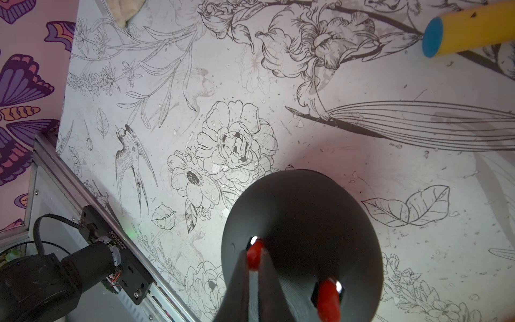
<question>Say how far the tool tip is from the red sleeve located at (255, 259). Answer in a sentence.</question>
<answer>The gap between the jaw tips and the red sleeve located at (255, 259) is about 0.5 cm.</answer>
